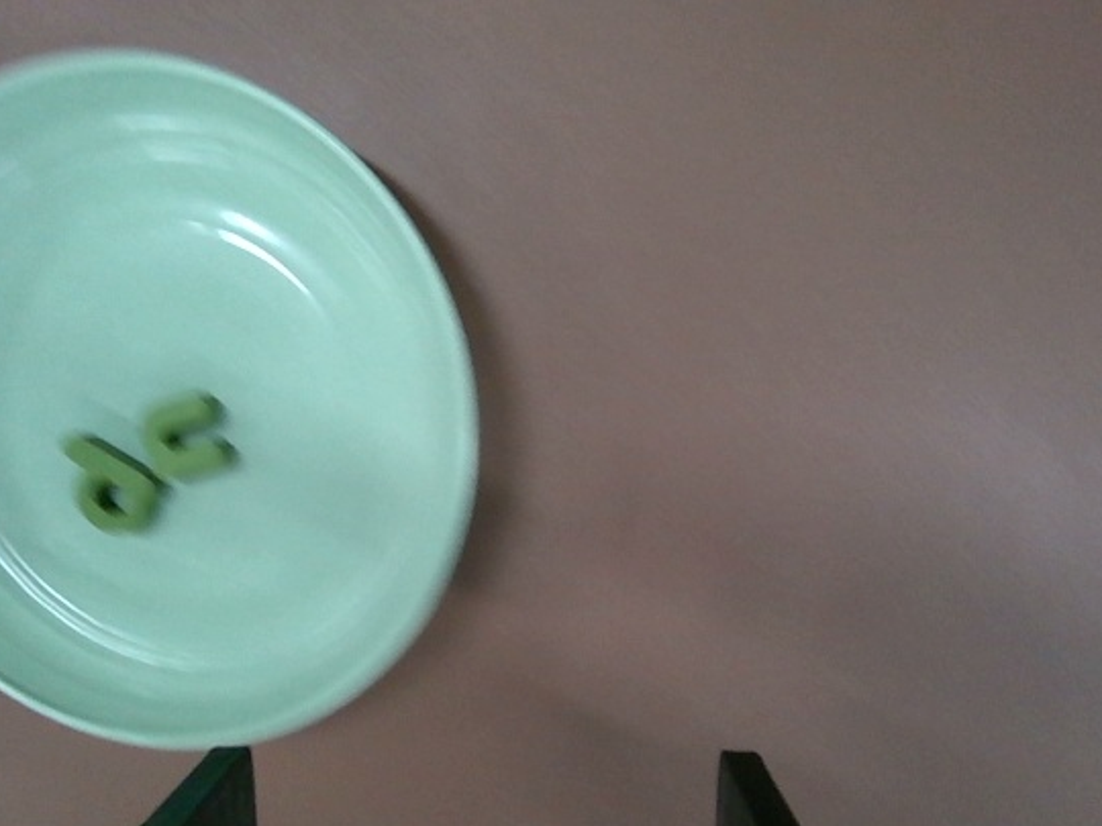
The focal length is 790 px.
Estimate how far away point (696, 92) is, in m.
0.221
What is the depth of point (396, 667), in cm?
26.3
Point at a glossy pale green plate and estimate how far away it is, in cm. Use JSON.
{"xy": [117, 231], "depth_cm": 24.0}
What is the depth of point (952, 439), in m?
0.232
